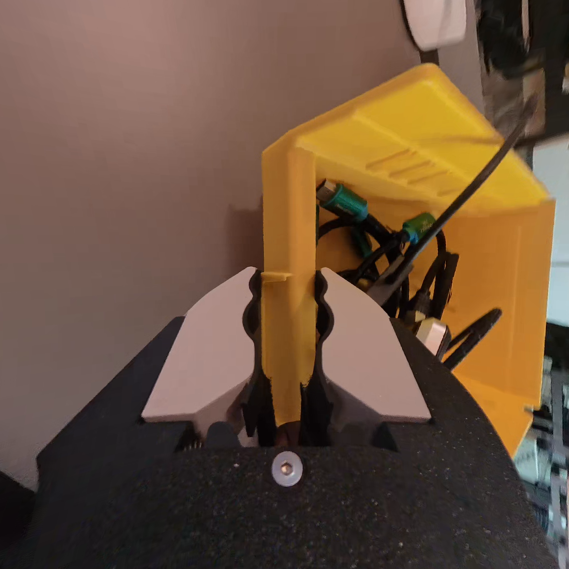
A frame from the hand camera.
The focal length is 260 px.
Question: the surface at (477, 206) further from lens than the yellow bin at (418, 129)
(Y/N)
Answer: Y

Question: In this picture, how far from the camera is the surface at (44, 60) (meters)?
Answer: ~0.104m

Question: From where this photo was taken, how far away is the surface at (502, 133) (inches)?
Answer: ~97.8in

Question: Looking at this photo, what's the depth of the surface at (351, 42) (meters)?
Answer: ~0.208m

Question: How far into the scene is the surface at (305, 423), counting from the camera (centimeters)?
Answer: ~12.2cm

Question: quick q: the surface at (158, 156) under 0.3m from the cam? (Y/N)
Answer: Y

